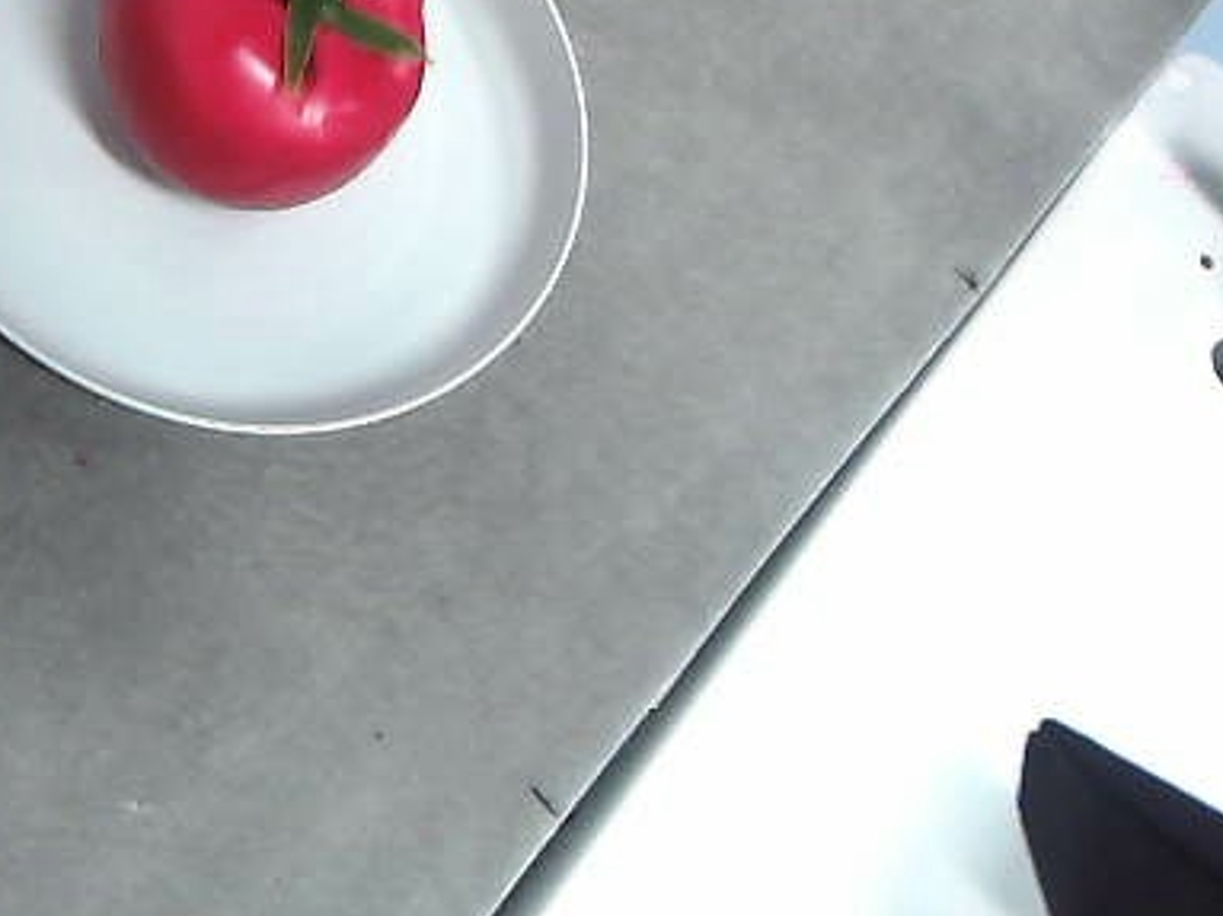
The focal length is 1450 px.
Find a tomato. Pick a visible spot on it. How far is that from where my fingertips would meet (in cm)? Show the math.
Where the fingertips would meet: at (505, 768), depth ~ 12.3 cm
Tomato: at (263, 27), depth ~ 32.1 cm
Ahead = object depth - fingertip depth = 32.1 - 12.3 = 19.8 cm
Right of the fingertips ~ -5.2 cm
Down from the fingertips ~ -11.7 cm
Distance = sqrt(ahead**2 + right**2 + down**2) = sqrt(19.8**2 + (-5.2)**2 + (-11.7)**2) = 23.6 cm
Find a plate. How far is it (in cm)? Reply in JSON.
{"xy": [55, 196], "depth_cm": 35.8}
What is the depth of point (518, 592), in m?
0.377
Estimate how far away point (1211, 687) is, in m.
0.448
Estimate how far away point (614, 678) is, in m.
0.380
